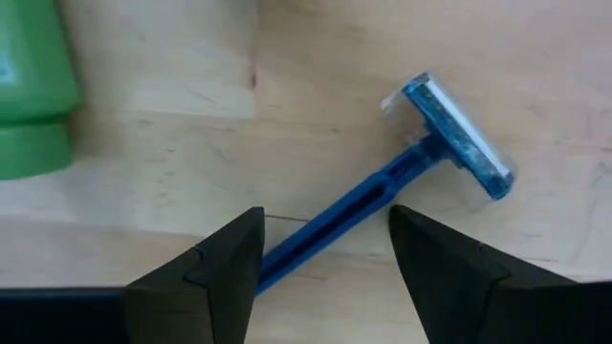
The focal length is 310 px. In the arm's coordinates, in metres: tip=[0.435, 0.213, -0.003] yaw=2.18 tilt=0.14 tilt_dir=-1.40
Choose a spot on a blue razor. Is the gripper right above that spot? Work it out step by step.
Blue razor: pixel (402, 182)
Where the gripper would land: (334, 223)
Gap right in the picture: about 0.021 m
Gap up in the picture: about 0.018 m
Picture right, in the arm's axes = (cos(yaw), sin(yaw)) = (cos(2.18), sin(2.18)) = (-0.572, 0.820)
Picture up, in the arm's axes = (-sin(yaw), cos(yaw)) = (-0.820, -0.572)
Move = gap right * picture right + gap up * picture up = 0.021 * (-0.572, 0.820) + 0.018 * (-0.820, -0.572) = (-0.027, 0.007) m
New position = tip + move = (0.435, 0.213) + (-0.027, 0.007) = (0.408, 0.220) m
Distance to move = sqrt((-0.027)^2 + 0.007^2) = 0.028 m
Lined up (within 0.02 m)? 0.028 >= 0.02, so no
